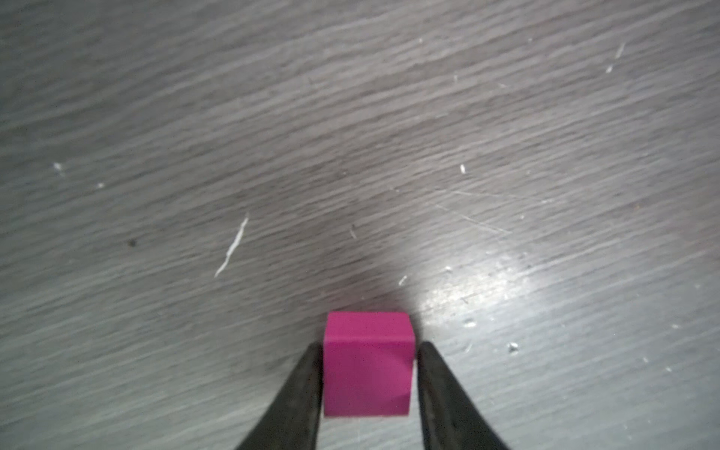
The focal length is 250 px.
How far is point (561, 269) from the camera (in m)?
0.094
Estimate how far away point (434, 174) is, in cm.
8.5
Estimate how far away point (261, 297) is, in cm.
9.0
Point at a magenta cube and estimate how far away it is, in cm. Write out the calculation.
Location: (368, 347)
Edges: (323, 364), (412, 364)
Apparent span = 412 − 323 = 89 px
Actual span ≈ 2.9 cm
Depth = focal length × actual span / apparent span = 250 × 2.9 / 89 = 8.1 cm
